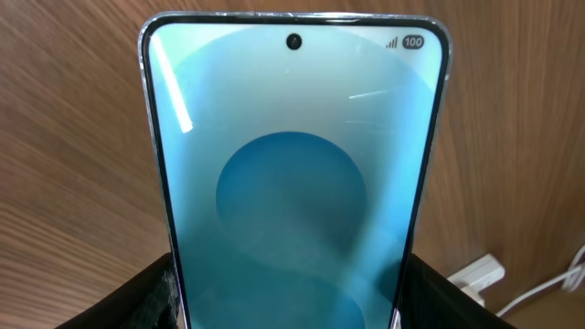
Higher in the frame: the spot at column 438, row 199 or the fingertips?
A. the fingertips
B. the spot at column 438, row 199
B.
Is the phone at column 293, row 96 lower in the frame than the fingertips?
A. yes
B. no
B.
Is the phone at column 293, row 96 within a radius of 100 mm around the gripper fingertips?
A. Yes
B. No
A.
